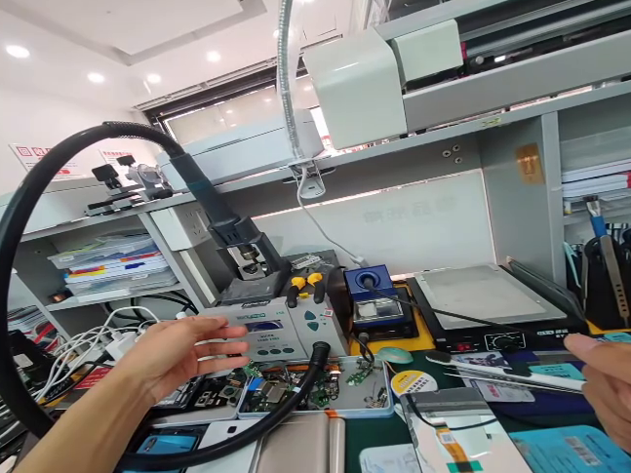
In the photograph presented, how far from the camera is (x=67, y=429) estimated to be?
0.20m

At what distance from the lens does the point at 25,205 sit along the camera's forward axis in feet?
0.83

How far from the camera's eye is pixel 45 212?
1.536ft

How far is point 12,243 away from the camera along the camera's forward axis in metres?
0.25

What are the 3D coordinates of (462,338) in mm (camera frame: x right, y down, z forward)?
(175, 163, 379)

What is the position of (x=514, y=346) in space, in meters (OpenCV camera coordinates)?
(0.228, 0.168, 0.367)

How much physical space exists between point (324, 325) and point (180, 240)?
0.888ft

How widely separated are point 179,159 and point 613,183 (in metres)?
0.50

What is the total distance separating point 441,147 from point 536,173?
183 mm

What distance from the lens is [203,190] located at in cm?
39.4

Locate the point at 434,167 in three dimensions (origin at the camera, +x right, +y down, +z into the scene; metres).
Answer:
(0.205, -0.159, 0.569)

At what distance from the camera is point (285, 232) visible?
67.3cm

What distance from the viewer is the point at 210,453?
11.78 inches

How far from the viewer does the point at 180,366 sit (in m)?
0.30

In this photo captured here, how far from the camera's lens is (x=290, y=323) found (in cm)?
40.3

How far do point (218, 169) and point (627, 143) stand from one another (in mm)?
479

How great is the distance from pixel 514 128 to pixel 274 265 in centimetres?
39.4
